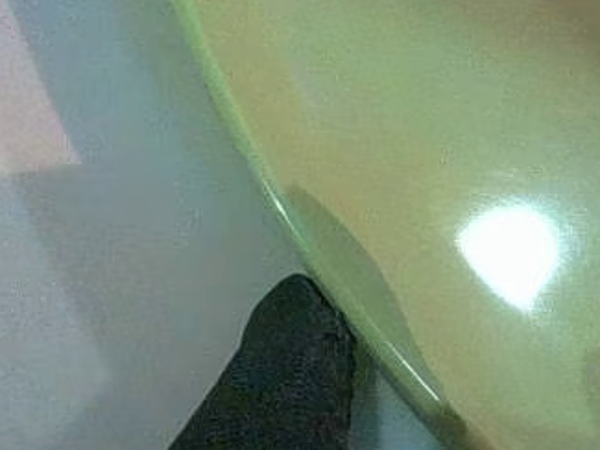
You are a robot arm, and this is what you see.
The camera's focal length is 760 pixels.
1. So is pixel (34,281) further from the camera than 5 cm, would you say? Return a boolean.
True
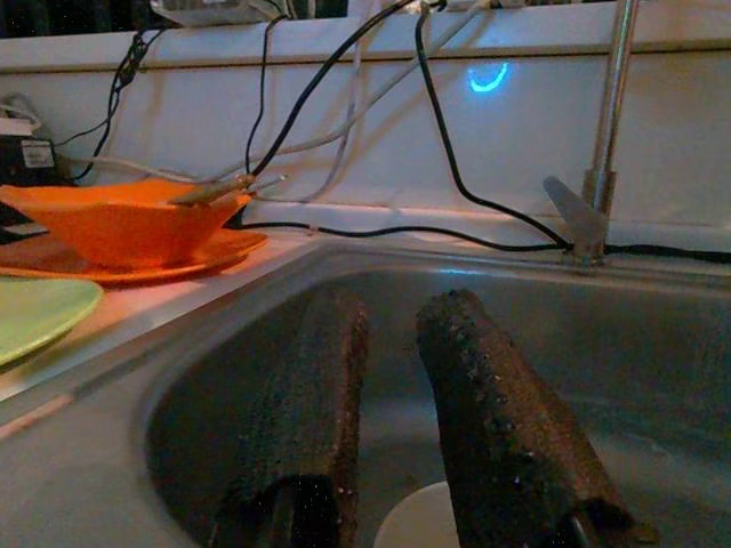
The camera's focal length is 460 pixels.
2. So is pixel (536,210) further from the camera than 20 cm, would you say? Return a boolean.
True
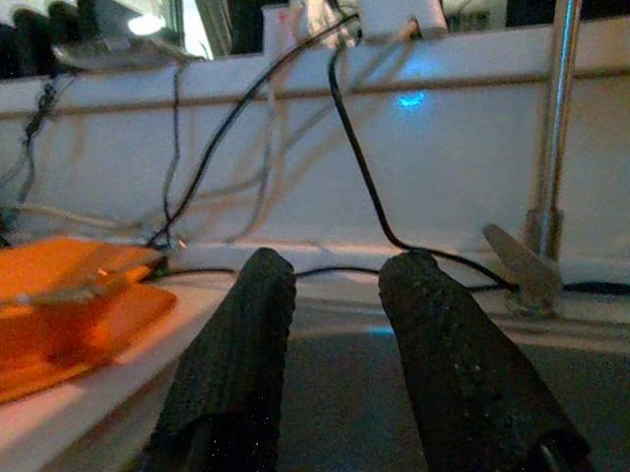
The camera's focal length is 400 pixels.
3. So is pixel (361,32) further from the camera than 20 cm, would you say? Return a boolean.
True
